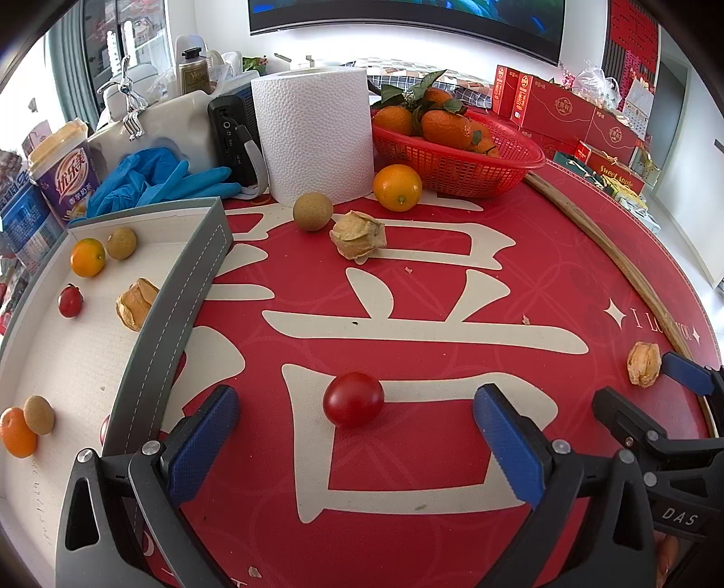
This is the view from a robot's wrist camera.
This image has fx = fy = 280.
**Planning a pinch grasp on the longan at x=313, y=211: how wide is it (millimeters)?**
26 millimeters.

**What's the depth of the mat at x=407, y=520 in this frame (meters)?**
0.082 meters.

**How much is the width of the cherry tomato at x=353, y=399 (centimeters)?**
2.4 centimeters.

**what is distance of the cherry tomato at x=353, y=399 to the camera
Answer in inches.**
3.7 inches.

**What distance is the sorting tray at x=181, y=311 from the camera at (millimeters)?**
121 millimeters.

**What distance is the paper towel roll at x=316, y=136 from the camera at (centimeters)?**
14.8 centimeters.

